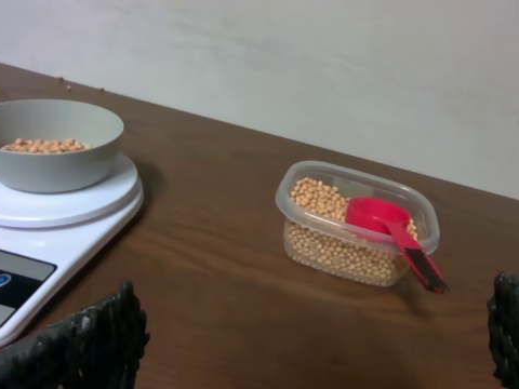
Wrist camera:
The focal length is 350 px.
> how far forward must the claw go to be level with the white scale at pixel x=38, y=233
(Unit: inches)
~6.8 in
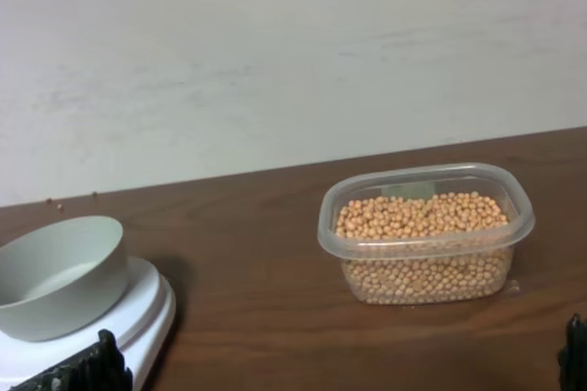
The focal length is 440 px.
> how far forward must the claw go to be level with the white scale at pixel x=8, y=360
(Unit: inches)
~6.9 in
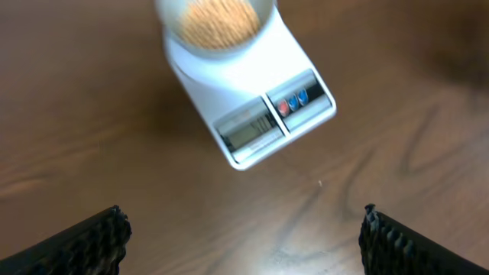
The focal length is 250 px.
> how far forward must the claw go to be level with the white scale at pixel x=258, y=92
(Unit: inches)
~8.8 in
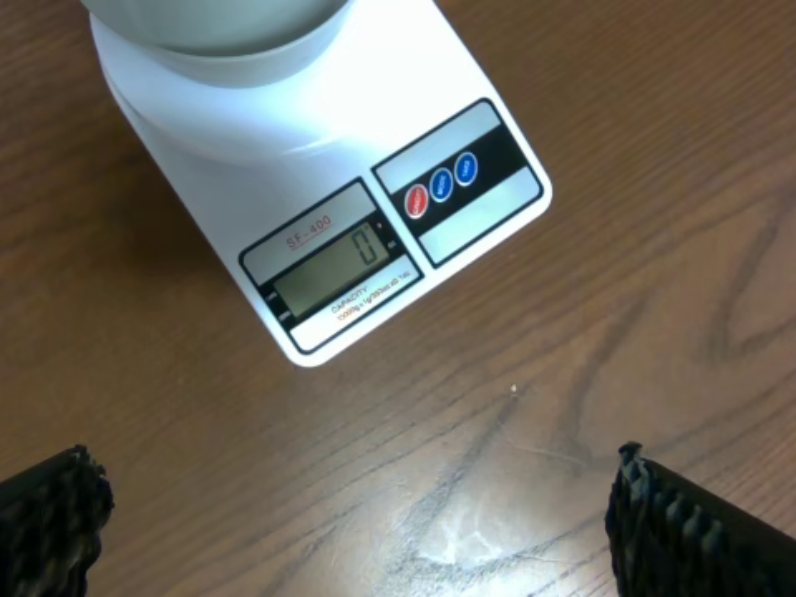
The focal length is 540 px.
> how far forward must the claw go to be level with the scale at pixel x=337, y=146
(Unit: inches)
~7.1 in
